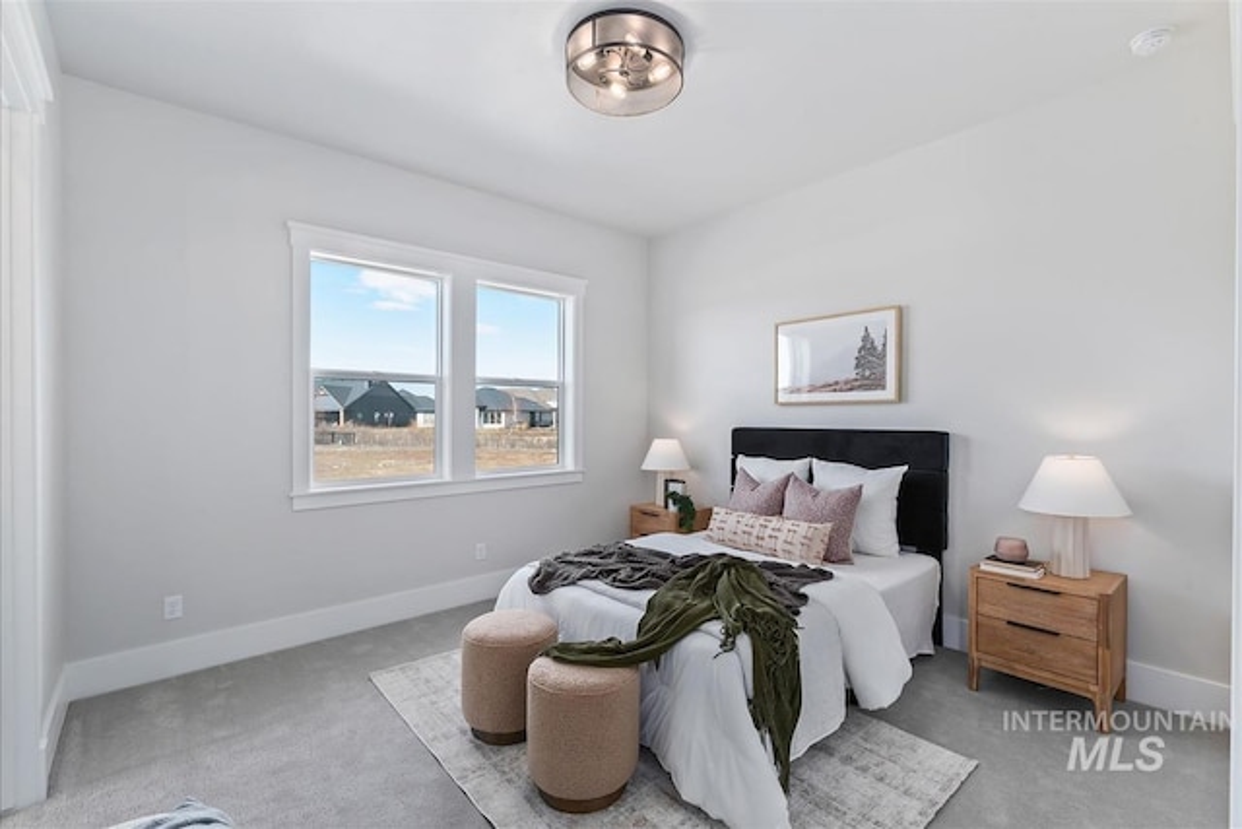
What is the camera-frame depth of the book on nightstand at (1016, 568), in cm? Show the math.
Edges: (979, 563), (1045, 572)
Physical size parallel to the image plane ≈ 31.0 cm
Size in the image = √((1045 − 979)² + (572 − 563)²) = 67 px
Focal length ≈ 590 px
Depth = focal length × physical size / size in the image = 590 × 31.0 / 67 = 273.0 cm
